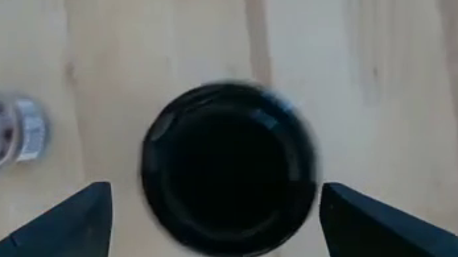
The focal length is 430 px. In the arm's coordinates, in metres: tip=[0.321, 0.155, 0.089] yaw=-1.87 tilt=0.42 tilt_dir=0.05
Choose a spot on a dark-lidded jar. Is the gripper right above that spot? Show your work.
Dark-lidded jar: pixel (229, 168)
Where the gripper would land: (218, 199)
Error right in the picture ≈ 0.002 m
Error up in the picture ≈ 0.009 m
Picture right, in the arm's axes = (cos(yaw), sin(yaw)) = (cos(-1.87), sin(-1.87)) = (-0.295, -0.956)
Picture up, in the arm's axes = (-sin(yaw), cos(yaw)) = (0.956, -0.295)
Move = error right × picture right + error up × picture up = 0.002 × (-0.295, -0.956) + 0.009 × (0.956, -0.295) = (0.008, -0.005) m
Target = tip + move = (0.321, 0.155) + (0.008, -0.005) = (0.329, 0.150) m
Distance to move = √(0.008² + (-0.005)²) = 0.009 m
Lined up (within 0.02 m)? 0.009 < 0.02, so yes
